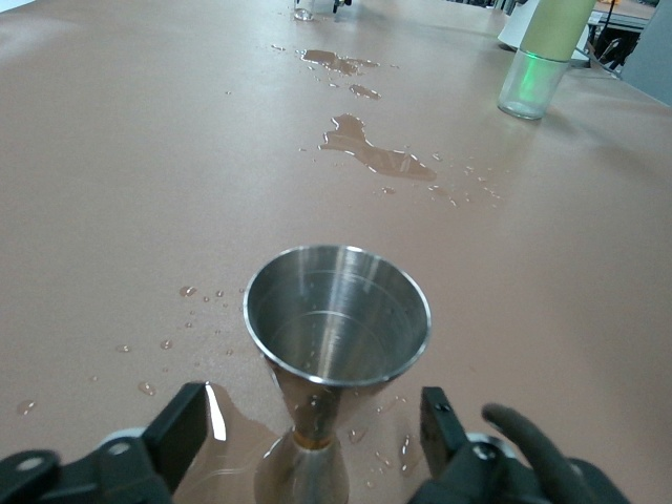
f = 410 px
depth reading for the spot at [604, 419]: 229 mm
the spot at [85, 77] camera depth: 477 mm
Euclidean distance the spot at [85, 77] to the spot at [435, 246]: 454 mm
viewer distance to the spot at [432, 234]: 341 mm
